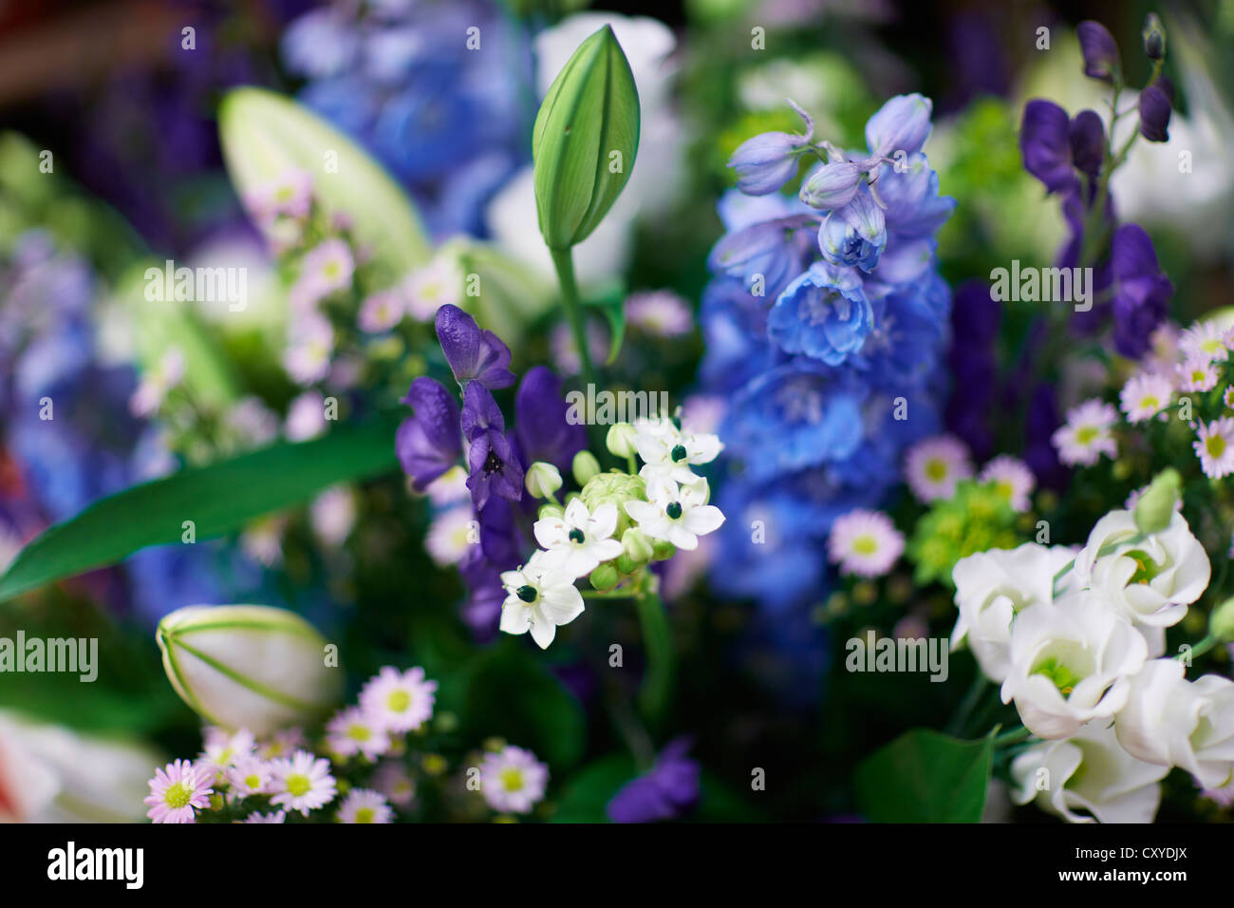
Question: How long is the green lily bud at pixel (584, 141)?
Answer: About 0.066 m.

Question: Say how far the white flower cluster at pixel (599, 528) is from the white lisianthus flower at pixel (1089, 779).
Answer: About 0.179 m.

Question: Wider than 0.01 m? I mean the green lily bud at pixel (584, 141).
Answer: Yes.

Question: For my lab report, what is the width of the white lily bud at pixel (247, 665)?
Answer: About 0.043 m.

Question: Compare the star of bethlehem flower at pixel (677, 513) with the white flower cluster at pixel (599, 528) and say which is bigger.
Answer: The white flower cluster.

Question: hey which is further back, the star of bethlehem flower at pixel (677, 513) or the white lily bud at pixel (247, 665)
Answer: The white lily bud.

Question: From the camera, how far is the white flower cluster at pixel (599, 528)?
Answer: About 0.351 m.

